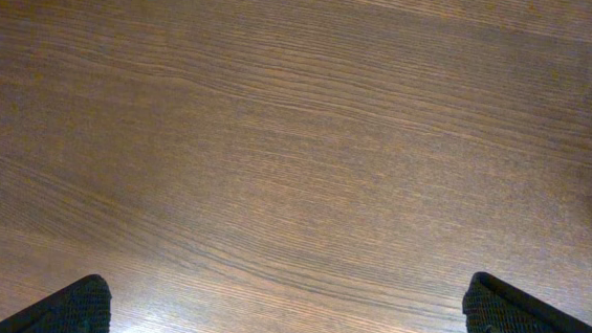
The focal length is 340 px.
Question: camera to the point at column 384, row 170 distance pls
Report lengths in cm. Answer in JSON.
Answer: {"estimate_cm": 30.7}

Question: what depth is the point at column 254, row 165 at
Report lengths in cm. Answer in JSON.
Answer: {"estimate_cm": 32.0}

Question: How far back from the lens is the point at column 2, row 130? Report lengths in cm. Answer in JSON.
Answer: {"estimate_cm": 34.9}

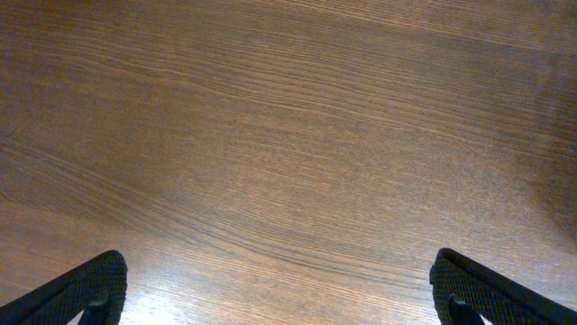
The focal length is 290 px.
Question: camera to the point at column 43, row 31 distance pls
Report lengths in cm. Answer in JSON.
Answer: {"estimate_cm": 34.3}

Question: what depth is the point at column 187, row 79 at
Report lengths in cm. Answer in JSON.
Answer: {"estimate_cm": 32.6}

Question: How far back from the lens is the point at column 60, row 104? Report lengths in cm. Answer in JSON.
Answer: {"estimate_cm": 34.1}

